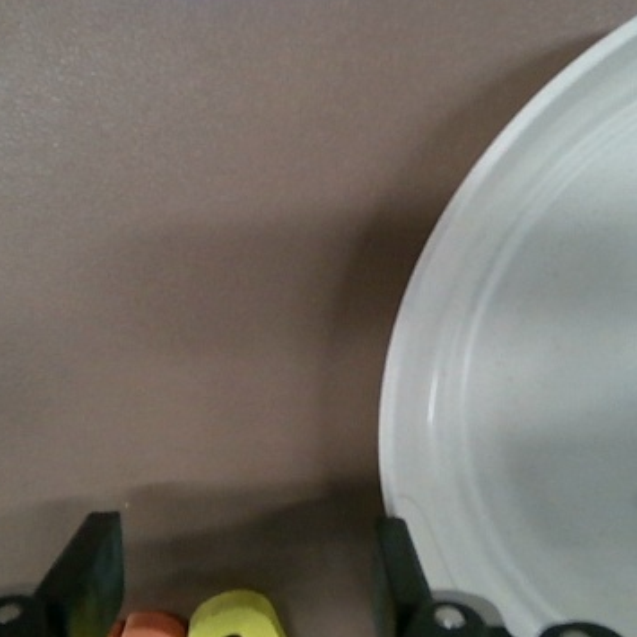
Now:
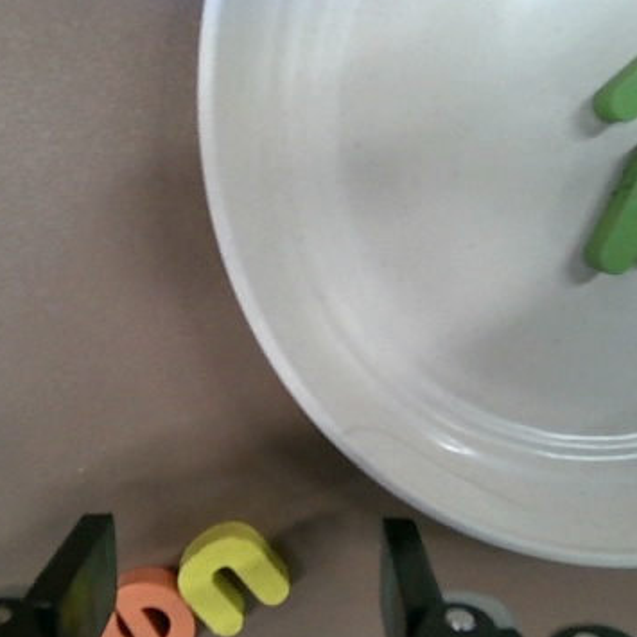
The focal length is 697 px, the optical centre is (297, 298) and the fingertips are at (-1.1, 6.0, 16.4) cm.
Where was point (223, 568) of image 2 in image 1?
[233, 635]
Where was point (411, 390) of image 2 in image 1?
[461, 494]
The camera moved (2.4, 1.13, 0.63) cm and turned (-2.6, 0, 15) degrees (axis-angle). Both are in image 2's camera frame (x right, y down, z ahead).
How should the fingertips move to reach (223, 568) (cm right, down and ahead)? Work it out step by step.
In image 1: (233, 635)
Lens distortion: small
Without the rotation = (233, 635) rotated by (2.6, 0, -15) degrees = (318, 602)
Disparity in x = 318 - 223 = 95 px
Pixels from centre = 318 - 297 = 21 px
Depth = (focal length * move right - pixels from centre * move ahead) / disparity = (697 * 2.4 - 21 * 0.63) / 95 = (1672.8 - 13.23) / 95 = 1659.57 / 95 = 17.5 cm
Right of the camera = (x - centre x) * depth / focal length = (223 - 297) * 17.5 / 697 = -1.9 cm
Down from the camera = (y - centre y) * depth / focal length = (568 - 298) * 17.5 / 697 = 6.8 cm
Offset = (right, down, depth) - fingertips = (-1.9, 6.8, 17.5) - (-1.1, 6.0, 16.4) = (-0.8, 0.8, 1.1) cm
Between the fingers? maybe
